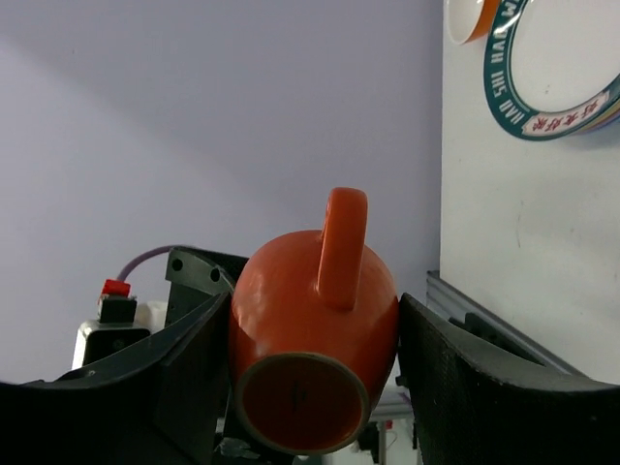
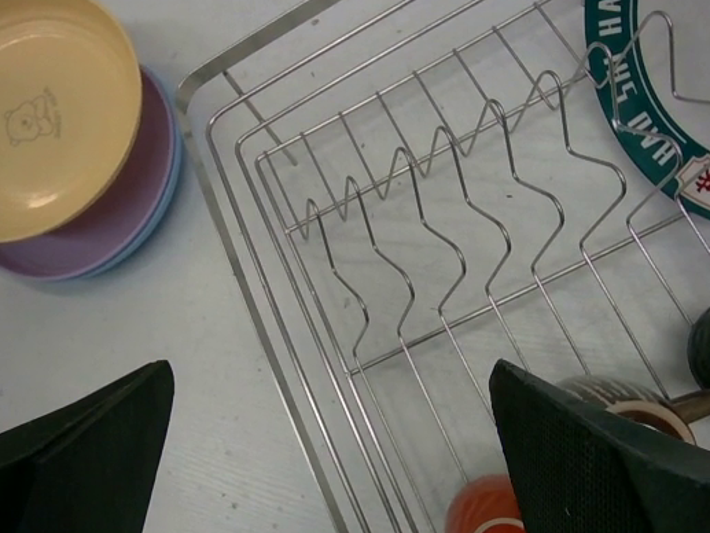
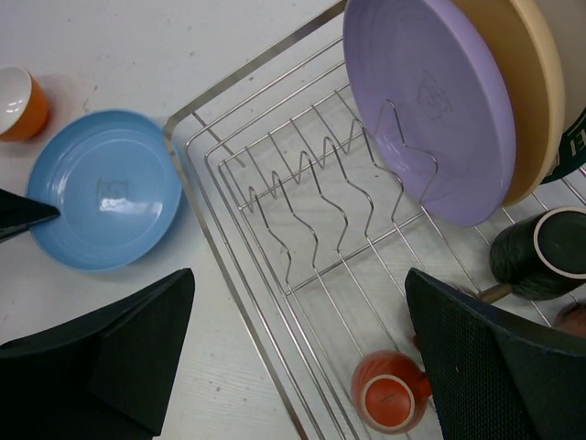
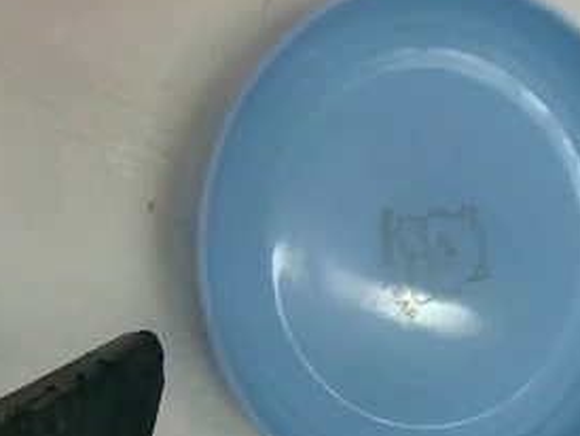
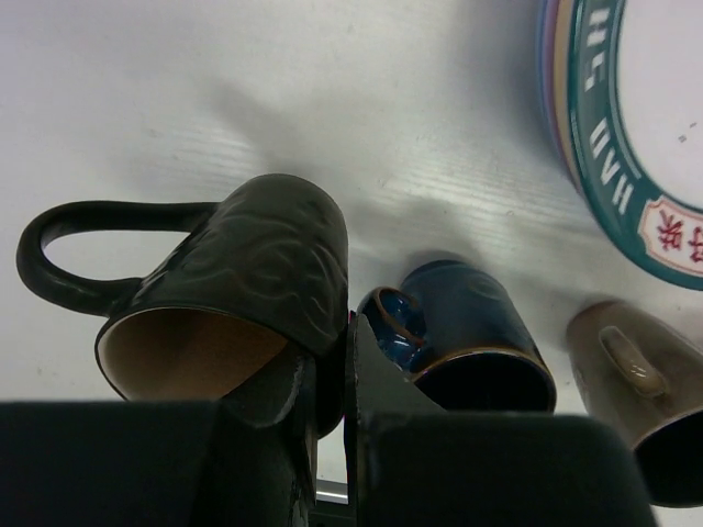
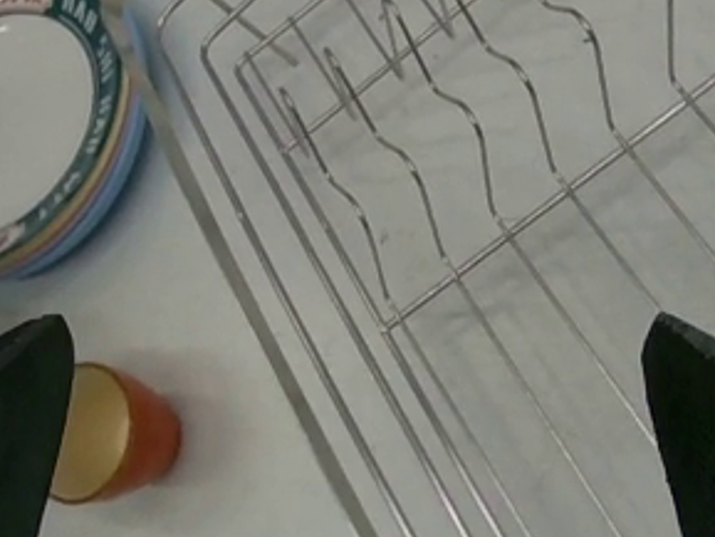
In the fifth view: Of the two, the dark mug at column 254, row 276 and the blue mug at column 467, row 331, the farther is the blue mug.
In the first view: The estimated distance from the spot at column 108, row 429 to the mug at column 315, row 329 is 5.5 cm.
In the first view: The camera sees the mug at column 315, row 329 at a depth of 10.5 cm.
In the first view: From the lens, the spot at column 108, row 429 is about 6.0 cm away.
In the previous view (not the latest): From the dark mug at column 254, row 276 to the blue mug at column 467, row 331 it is 9.1 cm.
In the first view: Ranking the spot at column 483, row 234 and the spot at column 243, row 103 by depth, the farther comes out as the spot at column 243, row 103.
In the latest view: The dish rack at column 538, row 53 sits 44.4 cm from the camera.
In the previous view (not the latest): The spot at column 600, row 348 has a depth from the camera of 21.2 cm.
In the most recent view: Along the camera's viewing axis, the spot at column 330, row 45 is 50.1 cm out.
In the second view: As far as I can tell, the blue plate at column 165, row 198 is 41.0 cm from the camera.
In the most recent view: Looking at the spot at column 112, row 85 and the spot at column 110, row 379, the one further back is the spot at column 112, row 85.
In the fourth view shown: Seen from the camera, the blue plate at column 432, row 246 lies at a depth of 31.3 cm.
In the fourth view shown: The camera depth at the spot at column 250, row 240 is 28.9 cm.
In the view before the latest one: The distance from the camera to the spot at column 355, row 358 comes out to 9.8 cm.
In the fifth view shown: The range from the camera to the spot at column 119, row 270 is 23.2 cm.
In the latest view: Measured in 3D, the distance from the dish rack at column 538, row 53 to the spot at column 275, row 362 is 19.2 cm.
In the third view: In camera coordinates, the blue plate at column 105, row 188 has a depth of 46.7 cm.
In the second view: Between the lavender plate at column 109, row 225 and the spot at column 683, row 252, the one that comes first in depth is the spot at column 683, row 252.
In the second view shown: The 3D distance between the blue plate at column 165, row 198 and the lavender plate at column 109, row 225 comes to 5.2 cm.
